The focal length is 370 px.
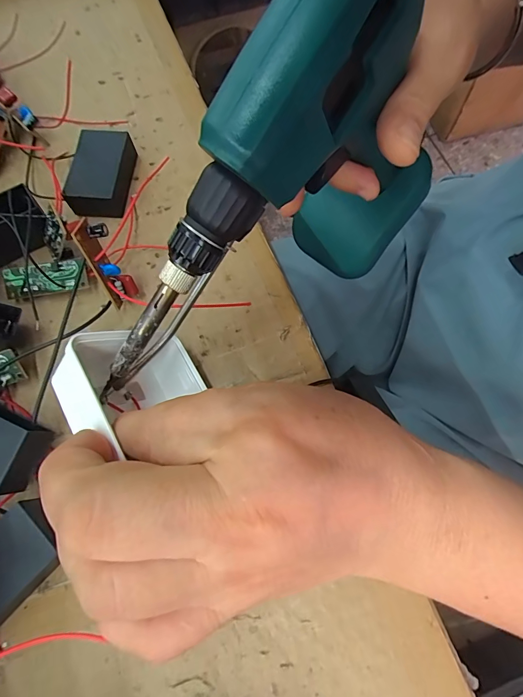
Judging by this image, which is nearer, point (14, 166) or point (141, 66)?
point (14, 166)

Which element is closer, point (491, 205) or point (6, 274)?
point (6, 274)

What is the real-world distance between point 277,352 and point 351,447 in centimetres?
8.6

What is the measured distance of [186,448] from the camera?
0.104 meters

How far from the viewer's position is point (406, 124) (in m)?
0.146

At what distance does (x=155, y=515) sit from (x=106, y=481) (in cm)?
1.5

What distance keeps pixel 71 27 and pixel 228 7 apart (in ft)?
2.039

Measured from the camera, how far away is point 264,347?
0.625ft

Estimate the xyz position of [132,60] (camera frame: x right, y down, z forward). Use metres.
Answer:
(-0.090, -0.201, 0.260)

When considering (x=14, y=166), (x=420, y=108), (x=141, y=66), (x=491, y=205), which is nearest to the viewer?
(x=420, y=108)

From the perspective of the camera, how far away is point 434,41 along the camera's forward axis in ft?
0.481

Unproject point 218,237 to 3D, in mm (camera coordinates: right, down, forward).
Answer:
(-15, -39, 131)

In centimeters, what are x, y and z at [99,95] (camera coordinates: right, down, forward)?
(-11.0, -17.2, 25.3)

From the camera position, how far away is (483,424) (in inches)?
12.05

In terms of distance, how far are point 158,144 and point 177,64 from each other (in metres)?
0.071

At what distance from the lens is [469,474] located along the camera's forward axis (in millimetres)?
133

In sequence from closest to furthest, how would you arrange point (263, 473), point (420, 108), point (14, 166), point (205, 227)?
point (263, 473)
point (205, 227)
point (420, 108)
point (14, 166)

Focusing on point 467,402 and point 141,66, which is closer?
point 141,66

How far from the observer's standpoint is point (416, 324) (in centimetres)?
35.2

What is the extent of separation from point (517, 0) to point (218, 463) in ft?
0.897

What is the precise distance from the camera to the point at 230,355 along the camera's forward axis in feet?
0.624

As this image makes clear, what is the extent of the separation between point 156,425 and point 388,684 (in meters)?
0.138

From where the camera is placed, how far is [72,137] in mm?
241
